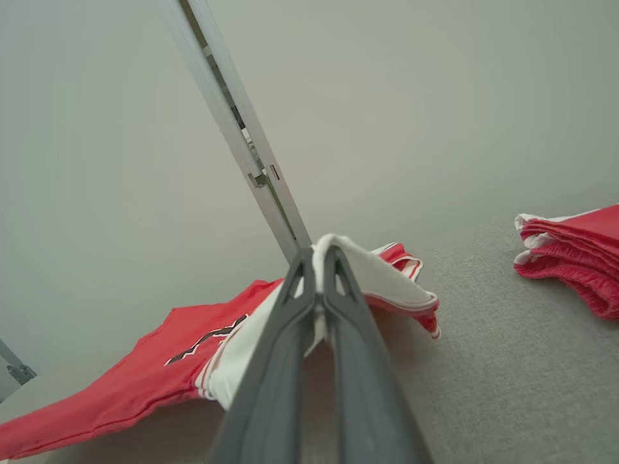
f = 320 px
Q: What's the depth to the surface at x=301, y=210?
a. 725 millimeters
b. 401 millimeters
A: a
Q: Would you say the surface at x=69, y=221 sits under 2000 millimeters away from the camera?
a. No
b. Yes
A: b
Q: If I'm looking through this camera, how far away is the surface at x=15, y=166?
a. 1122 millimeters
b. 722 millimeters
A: b
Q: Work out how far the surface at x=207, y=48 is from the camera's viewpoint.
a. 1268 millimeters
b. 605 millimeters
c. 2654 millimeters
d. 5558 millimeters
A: b
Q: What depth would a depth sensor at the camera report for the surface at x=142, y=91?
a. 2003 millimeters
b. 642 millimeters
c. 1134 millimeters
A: b
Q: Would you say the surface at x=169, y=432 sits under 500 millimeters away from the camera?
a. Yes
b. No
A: a
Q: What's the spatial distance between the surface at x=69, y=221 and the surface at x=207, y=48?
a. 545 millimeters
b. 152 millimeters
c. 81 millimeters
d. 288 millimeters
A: a
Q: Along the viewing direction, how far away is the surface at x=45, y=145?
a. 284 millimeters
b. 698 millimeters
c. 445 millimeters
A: b
